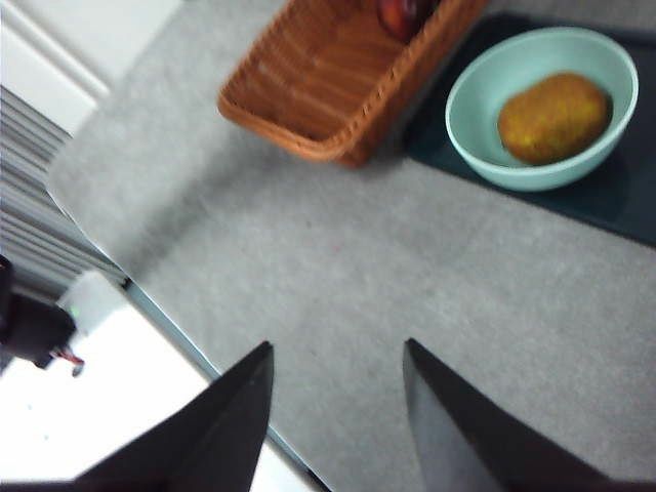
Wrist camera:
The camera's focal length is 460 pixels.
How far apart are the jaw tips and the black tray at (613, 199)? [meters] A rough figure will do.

Around 0.28 meters, I'd say.

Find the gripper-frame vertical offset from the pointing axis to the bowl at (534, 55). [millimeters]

The up/down offset of the bowl at (534, 55) from the tool axis, in the end effector's frame, is 78 millimeters up.

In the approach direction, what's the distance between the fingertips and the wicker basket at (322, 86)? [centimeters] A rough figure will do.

42 centimeters or so.

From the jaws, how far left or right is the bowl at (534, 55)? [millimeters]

It comes to 148 millimeters to the right.

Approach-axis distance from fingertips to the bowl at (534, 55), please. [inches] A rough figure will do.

Approximately 11 inches.

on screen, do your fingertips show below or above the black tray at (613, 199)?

The fingertips appear below the black tray at (613, 199) in the image.

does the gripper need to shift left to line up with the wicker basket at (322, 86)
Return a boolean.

true

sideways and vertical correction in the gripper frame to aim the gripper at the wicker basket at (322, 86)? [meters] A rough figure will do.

Shift 0.02 meters to the left and 0.05 meters up.

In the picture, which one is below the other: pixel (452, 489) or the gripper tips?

Pixel (452, 489) appears below the gripper tips in the picture.

